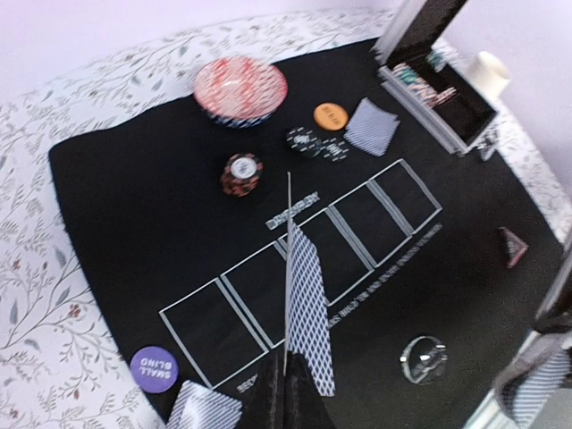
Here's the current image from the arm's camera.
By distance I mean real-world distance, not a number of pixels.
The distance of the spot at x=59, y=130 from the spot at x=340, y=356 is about 47.5 centimetres.
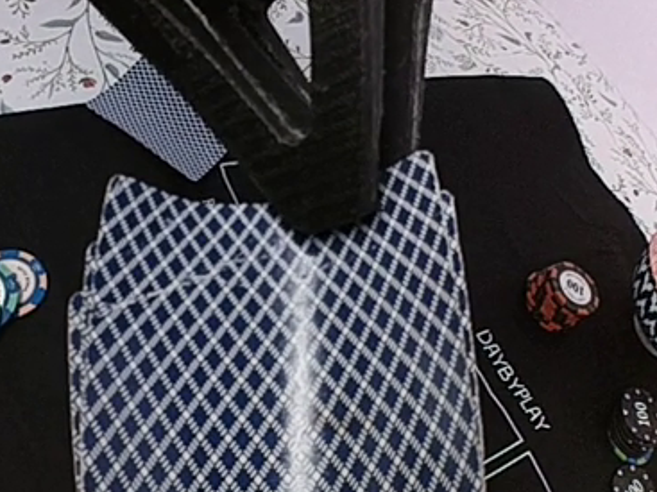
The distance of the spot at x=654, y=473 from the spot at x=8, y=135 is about 45.4 centimetres.
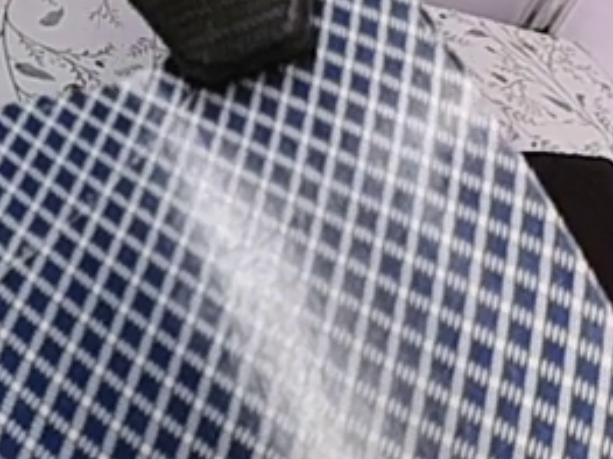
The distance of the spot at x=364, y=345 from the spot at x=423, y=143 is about 2.3 centimetres.
